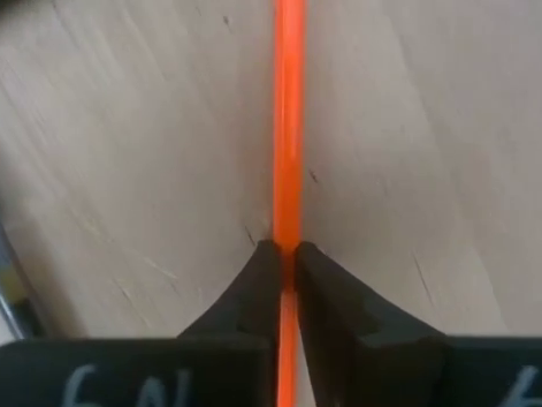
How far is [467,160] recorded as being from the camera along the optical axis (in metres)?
0.103

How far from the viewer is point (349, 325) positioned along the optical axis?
63mm

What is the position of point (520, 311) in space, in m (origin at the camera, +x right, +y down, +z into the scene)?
(0.075, 0.033, 0.115)

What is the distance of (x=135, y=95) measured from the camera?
0.096 m

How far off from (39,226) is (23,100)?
0.115 ft

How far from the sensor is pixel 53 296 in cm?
10.9

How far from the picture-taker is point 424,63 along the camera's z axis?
0.096 meters

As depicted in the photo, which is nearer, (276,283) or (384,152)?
(276,283)

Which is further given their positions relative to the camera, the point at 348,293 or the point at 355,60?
the point at 355,60

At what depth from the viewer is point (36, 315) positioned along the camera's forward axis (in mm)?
103

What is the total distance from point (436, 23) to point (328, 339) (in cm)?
8.0

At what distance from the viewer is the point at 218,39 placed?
0.306 ft

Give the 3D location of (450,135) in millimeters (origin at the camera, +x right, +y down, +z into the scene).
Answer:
(47, -18, 101)

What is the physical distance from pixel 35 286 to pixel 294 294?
0.078 meters

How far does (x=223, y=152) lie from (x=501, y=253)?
0.277 feet

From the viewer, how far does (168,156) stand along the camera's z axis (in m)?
0.100

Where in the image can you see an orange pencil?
(288,113)
